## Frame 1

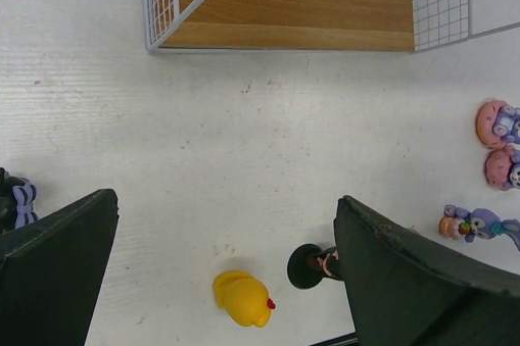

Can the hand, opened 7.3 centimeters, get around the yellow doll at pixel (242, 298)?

yes

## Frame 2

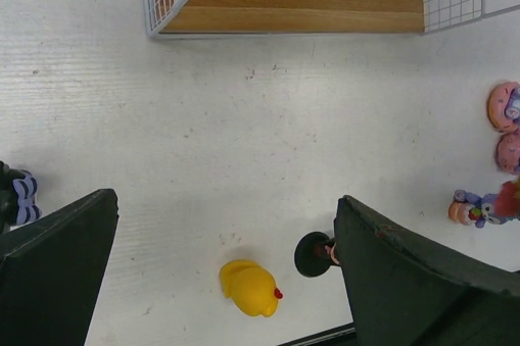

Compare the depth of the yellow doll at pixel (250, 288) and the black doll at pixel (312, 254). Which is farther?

the black doll

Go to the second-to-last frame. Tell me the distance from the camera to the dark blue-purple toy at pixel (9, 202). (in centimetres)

~25.1 centimeters

